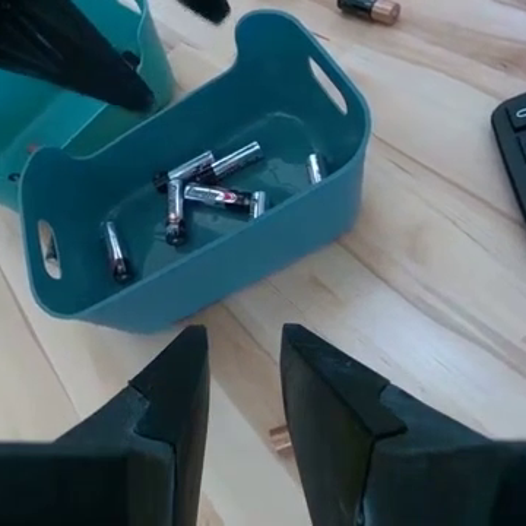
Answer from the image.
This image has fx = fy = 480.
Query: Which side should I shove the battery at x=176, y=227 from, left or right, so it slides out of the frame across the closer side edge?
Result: right
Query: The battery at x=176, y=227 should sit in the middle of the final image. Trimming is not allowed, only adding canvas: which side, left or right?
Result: left
